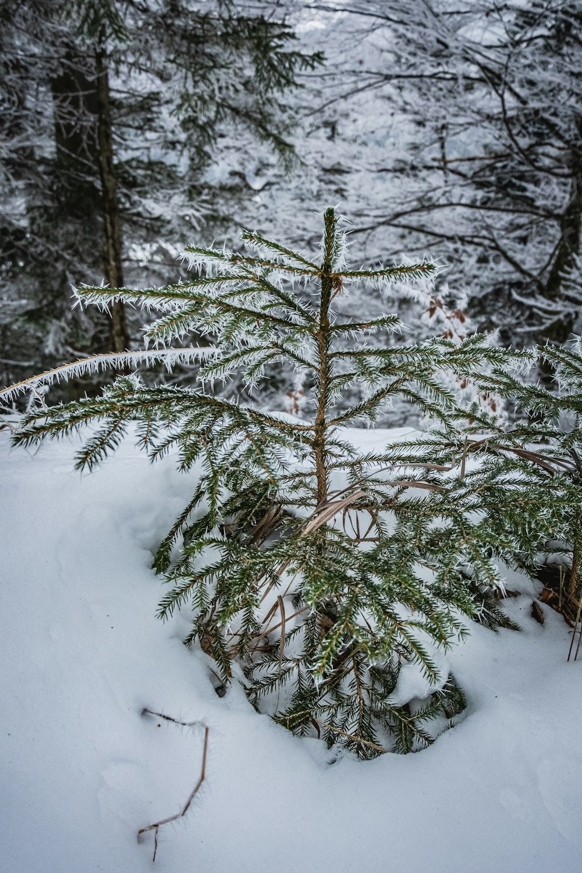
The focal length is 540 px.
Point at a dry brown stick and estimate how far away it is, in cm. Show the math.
Position in the image: (193, 791)
Edges: (155, 859), (188, 721)
Apparent size = √((188 − 155)² + (859 − 721)²) = 142 px
Physical size ≈ 14.2 cm
Distance = focal length × physical size ÷ apparent size = 540 × 14.2 ÷ 142 = 54.0 cm
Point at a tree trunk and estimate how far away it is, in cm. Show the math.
Position in the image: (111, 205)
Edges: (98, 48), (119, 349)
Apparent size = √((119 − 98)² + (349 − 48)²) = 302 px
Physical size ≈ 152.7 cm
Distance = focal length × physical size ÷ apparent size = 540 × 152.7 ÷ 302 = 273.0 cm
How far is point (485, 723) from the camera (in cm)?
64.3
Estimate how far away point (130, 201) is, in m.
3.700
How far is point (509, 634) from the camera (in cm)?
77.8
